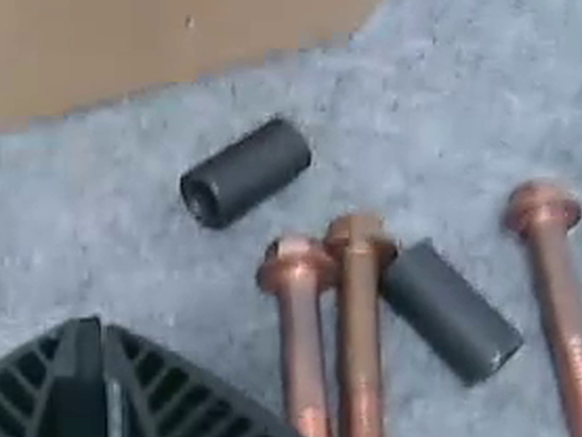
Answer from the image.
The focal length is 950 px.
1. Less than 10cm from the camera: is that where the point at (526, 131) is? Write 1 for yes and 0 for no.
0
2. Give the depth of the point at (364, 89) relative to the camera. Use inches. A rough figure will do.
Approx. 9in.
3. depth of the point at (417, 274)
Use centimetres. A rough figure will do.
Approx. 21cm.
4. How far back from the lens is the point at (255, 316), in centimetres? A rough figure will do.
Approx. 20cm.
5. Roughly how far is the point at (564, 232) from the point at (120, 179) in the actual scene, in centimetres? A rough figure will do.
Approx. 10cm.
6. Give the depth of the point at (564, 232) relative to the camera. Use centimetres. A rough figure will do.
Approx. 23cm.
